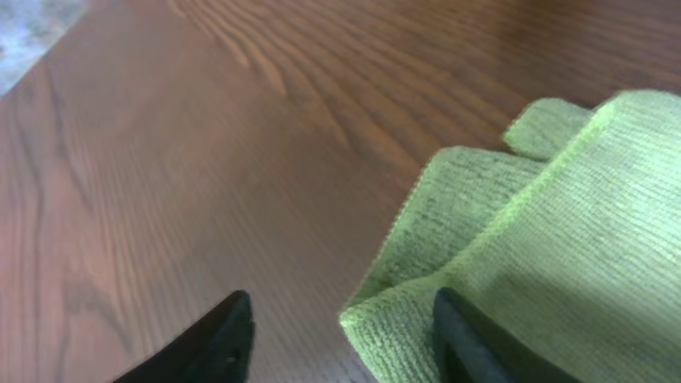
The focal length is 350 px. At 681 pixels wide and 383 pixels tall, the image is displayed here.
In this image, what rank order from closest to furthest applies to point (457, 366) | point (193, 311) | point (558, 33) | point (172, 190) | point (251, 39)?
1. point (457, 366)
2. point (558, 33)
3. point (193, 311)
4. point (172, 190)
5. point (251, 39)

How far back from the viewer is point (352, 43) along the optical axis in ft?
0.798

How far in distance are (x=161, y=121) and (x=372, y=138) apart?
8.37 inches

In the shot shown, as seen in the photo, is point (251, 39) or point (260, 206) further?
point (251, 39)

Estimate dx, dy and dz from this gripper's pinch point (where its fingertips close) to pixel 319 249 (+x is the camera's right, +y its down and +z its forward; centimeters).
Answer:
(-0.9, -0.4, 8.8)

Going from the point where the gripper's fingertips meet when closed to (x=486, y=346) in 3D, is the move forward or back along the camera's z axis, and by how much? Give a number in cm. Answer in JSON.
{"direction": "back", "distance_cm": 2.9}

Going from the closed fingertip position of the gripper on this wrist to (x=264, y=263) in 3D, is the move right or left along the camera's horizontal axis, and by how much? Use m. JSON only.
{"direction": "left", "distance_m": 0.041}

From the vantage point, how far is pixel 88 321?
0.786ft

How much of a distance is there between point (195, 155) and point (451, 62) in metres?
0.193

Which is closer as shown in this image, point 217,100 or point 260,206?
point 260,206

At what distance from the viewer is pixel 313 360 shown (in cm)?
15.9

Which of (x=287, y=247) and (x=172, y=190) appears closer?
(x=287, y=247)

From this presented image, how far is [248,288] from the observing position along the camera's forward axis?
19.1cm

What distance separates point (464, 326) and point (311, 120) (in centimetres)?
17.7

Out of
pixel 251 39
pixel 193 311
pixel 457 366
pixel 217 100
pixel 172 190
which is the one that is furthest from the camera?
pixel 251 39

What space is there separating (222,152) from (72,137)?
9.83 inches

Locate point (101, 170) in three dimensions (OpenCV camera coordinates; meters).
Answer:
(-0.220, -0.018, 0.320)

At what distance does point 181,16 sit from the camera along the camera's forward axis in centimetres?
39.6

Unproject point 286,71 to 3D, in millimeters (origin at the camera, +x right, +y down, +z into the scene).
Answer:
(-38, -90, 262)

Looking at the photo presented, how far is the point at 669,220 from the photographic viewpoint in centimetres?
9.0

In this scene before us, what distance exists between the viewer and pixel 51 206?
33.4 centimetres

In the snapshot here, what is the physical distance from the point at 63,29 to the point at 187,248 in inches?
24.88

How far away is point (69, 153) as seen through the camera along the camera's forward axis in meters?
0.366

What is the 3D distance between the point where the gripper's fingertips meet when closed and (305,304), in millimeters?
82

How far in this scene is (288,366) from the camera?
16.3 centimetres

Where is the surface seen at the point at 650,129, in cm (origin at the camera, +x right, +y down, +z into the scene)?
(8.9, -1.7, 9.7)

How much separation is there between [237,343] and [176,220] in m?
0.182
